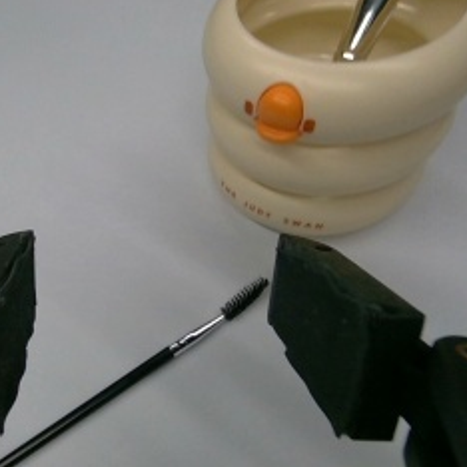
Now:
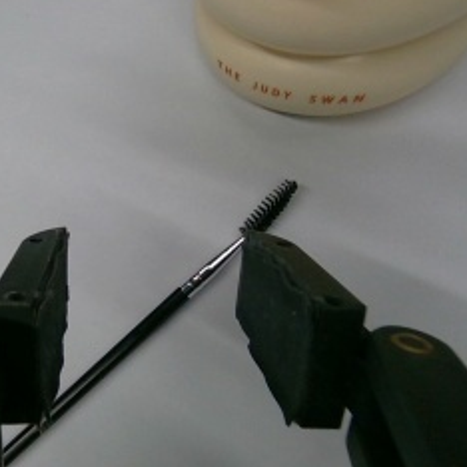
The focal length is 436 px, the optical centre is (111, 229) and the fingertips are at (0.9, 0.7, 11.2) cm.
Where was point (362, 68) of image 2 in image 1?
[321, 205]
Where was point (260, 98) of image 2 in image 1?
[248, 213]
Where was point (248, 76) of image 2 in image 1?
[241, 196]
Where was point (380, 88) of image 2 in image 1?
[334, 219]
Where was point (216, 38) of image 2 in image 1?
[223, 167]
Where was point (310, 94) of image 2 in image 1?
[284, 217]
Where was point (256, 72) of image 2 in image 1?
[247, 194]
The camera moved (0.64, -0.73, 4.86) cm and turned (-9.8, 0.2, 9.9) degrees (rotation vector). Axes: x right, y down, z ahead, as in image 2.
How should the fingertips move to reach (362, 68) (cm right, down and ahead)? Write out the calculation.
In image 1: (321, 205)
Lens distortion: small
Without the rotation = (321, 205) rotated by (9.8, -0.2, -9.9) degrees = (312, 92)
Disparity in x = 312 − 362 = -50 px
Pixels from centre = 312 − 111 = 201 px
Depth = (focal length × move right − pixels from centre × move ahead) / disparity = (436 × 0.64 − 201 × 4.86) / (-50) = (279.04 − 976.86) / (-50) = -697.82 / (-50) = 14.0 cm
Right of the camera = (x − centre x) × depth / focal length = (362 − 111) × 14.0 / 436 = 8.1 cm
Down from the camera = (y − centre y) × depth / focal length = (68 − 229) × 14.0 / 436 = -5.2 cm
From the fingertips = (right, down, depth) − fingertips = (8.1, -5.2, 14.0) − (0.9, 0.7, 11.2) = (7.2, -5.9, 2.8) cm
Would the fingertips close on that exact spot? no
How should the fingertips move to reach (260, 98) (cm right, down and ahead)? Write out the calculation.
In image 1: (248, 213)
Lens distortion: small
Without the rotation = (248, 213) rotated by (9.8, -0.2, -9.9) degrees = (238, 113)
Disparity in x = 238 − 260 = -22 px
Pixels from centre = 238 − 111 = 127 px
Depth = (focal length × move right − pixels from centre × move ahead) / disparity = (436 × 0.64 − 127 × 4.86) / (-22) = (279.04 − 617.22) / (-22) = -338.18 / (-22) = 15.4 cm
Right of the camera = (x − centre x) × depth / focal length = (260 − 111) × 15.4 / 436 = 5.3 cm
Down from the camera = (y − centre y) × depth / focal length = (98 − 229) × 15.4 / 436 = -4.6 cm
From the fingertips = (right, down, depth) − fingertips = (5.3, -4.6, 15.4) − (0.9, 0.7, 11.2) = (4.4, -5.3, 4.2) cm
Would the fingertips close on that exact spot? no
